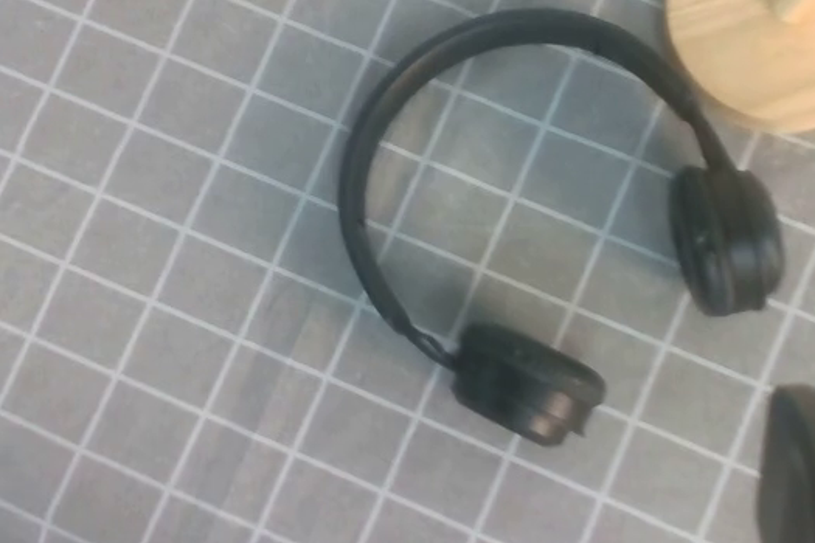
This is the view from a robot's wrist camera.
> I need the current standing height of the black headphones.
approx. 5.7 cm
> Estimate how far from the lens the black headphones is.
approx. 40.3 cm
